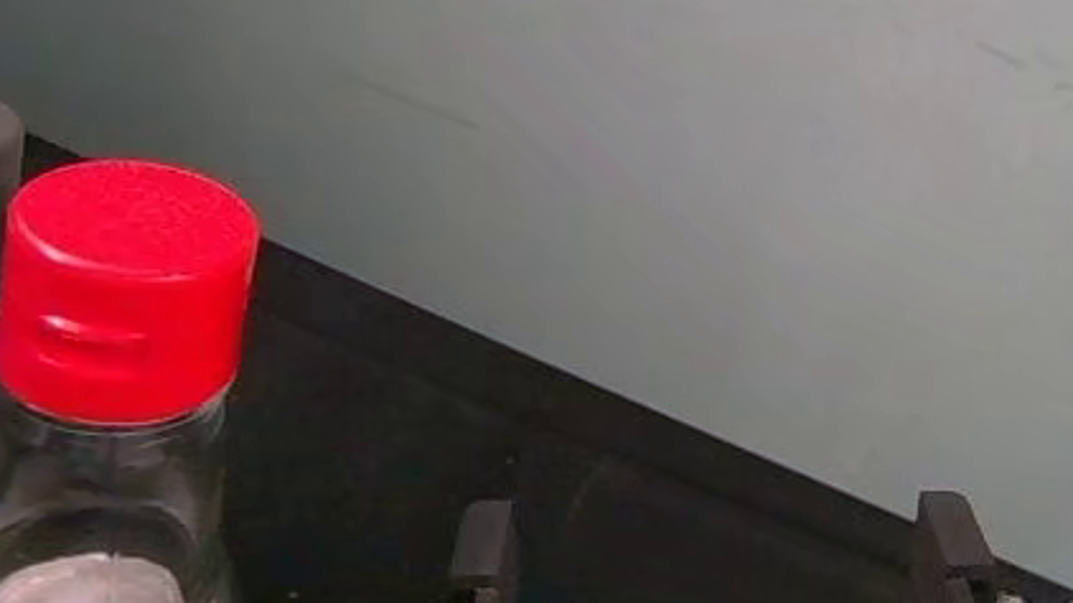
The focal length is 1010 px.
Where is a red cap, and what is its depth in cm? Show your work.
Position in the image: (125, 253)
Endpoints: (105, 423), (142, 163)
Apparent size = sqrt((142 - 105)^2 + (423 - 163)^2) = 263 px
Real size: about 3.2 cm
Distance from the camera = focal length * real size / apparent size = 1010 * 3.2 / 263 = 12.3 cm
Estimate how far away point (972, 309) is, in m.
0.681
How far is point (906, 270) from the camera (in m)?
0.683
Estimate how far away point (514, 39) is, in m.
0.691
